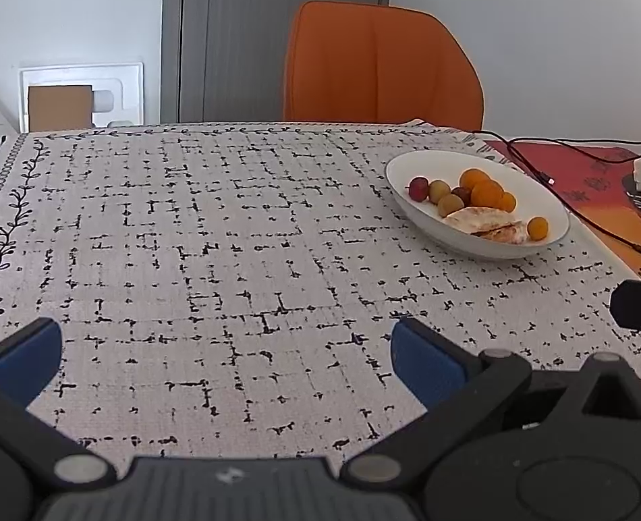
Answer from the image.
<question>In three-dimensional space, how far apart are the spot at pixel 620,374 and the spot at pixel 633,272?
A: 35.0 inches
B: 18.4 inches
C: 127.2 inches
D: 66.8 inches</question>
<answer>B</answer>
<question>I want to know how far the spot at pixel 620,374 is from the camera.
A: 12.5 inches
B: 3.4 inches
C: 5.2 inches
D: 8.1 inches</question>
<answer>B</answer>
<question>how far away is the spot at pixel 320,312 from the camera in this shot
A: 14.6 inches
B: 57.3 inches
C: 28.9 inches</question>
<answer>A</answer>
<question>Please report the distance between the lens and the spot at pixel 467,53.
A: 57.3 inches
B: 145.3 inches
C: 91.2 inches</question>
<answer>A</answer>
<question>Find the distance between the spot at pixel 369,75 and the camera.
A: 17.7 inches
B: 38.8 inches</question>
<answer>B</answer>
<question>Compute the depth of the spot at pixel 462,320 in camera coordinates.
A: 72.7 inches
B: 15.1 inches
C: 159.4 inches
D: 33.1 inches</question>
<answer>B</answer>
